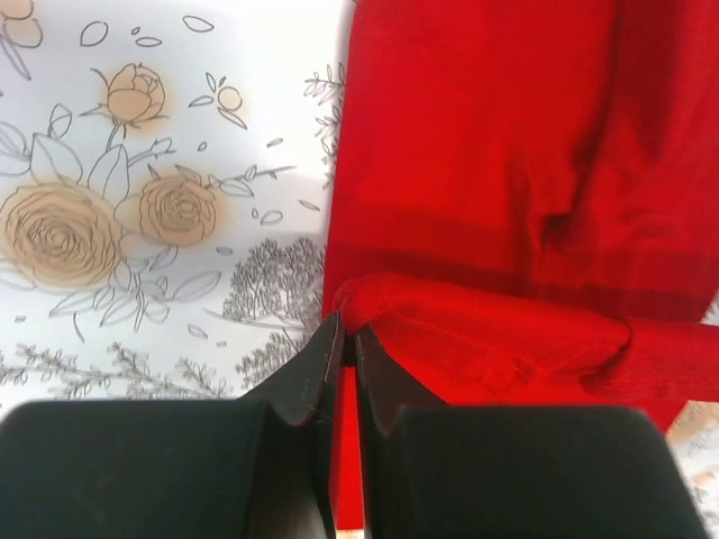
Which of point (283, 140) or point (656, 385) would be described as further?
point (656, 385)

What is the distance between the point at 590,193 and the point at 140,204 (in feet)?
0.561

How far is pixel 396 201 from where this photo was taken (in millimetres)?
172

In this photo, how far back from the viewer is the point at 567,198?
7.07 inches

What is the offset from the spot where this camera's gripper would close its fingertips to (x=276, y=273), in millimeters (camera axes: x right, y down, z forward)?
(-28, -18, 26)

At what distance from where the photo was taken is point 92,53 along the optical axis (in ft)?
0.435

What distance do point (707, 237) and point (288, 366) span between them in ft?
0.723

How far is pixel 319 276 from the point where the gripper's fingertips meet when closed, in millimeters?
37

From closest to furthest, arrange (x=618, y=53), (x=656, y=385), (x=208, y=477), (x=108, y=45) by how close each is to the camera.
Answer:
(x=208, y=477) → (x=108, y=45) → (x=618, y=53) → (x=656, y=385)

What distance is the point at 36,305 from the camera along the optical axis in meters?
0.160

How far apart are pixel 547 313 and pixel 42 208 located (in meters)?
0.182

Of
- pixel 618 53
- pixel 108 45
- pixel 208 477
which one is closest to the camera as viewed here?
pixel 208 477

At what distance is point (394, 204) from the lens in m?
0.173

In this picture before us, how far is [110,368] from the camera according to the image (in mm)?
177

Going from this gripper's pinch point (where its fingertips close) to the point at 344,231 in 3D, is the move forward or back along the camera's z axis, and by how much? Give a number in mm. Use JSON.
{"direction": "forward", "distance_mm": 24}

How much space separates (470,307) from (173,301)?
11.2 cm

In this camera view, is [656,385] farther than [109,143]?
Yes

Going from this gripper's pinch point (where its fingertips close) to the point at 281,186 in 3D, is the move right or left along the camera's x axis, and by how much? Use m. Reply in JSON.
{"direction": "left", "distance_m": 0.024}

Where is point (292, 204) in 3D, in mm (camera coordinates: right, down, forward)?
(-22, -26, 166)

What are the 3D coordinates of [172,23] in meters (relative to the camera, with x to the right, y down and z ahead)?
(-0.055, -0.077, 0.134)

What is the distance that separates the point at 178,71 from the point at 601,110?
156mm

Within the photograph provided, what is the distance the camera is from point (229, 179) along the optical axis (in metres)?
0.157

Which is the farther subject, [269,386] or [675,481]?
[269,386]

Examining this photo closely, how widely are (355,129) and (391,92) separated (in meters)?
0.018

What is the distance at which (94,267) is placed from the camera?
0.159 metres

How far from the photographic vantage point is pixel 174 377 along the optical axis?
0.185m

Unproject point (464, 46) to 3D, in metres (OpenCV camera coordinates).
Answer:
(0.040, -0.079, 0.153)
